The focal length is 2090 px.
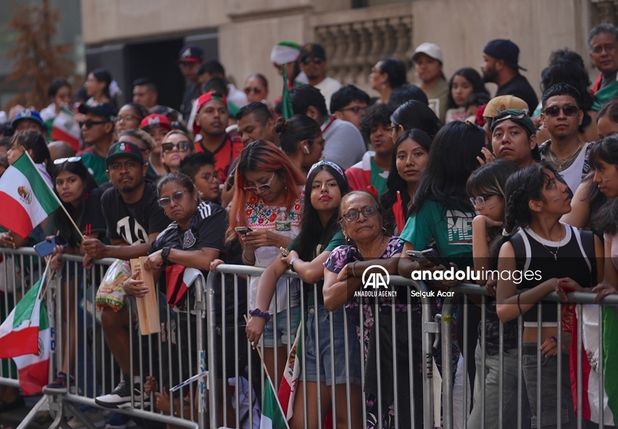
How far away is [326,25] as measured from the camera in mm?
26286

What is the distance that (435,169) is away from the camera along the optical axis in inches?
423

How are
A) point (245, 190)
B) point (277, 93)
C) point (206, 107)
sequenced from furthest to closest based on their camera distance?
point (277, 93)
point (206, 107)
point (245, 190)

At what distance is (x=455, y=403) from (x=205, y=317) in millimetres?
2601

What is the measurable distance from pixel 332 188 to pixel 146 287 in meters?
1.96

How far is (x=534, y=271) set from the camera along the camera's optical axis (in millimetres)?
9253

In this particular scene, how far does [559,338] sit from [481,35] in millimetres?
13323

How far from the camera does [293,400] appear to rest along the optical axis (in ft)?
37.5

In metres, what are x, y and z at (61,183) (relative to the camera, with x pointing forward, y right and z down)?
(15.11, -1.80, -0.22)

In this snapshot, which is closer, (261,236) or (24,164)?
(261,236)

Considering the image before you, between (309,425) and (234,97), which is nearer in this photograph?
(309,425)

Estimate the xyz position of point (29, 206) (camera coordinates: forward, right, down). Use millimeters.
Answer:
(14453, -1941, -58)

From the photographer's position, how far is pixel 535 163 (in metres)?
10.8

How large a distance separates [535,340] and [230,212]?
3.54 metres

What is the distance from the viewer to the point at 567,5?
20.4 meters

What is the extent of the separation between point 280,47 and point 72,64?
14971 millimetres

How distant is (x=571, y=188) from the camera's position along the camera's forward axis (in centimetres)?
1165

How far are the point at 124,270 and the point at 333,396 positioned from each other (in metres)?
2.83

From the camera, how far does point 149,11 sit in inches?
1243

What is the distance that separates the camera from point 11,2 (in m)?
40.2

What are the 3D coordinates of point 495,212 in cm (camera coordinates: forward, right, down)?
(1001, 89, -1)

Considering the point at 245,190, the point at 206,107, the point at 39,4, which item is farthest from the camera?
the point at 39,4

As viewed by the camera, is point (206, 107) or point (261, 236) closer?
point (261, 236)
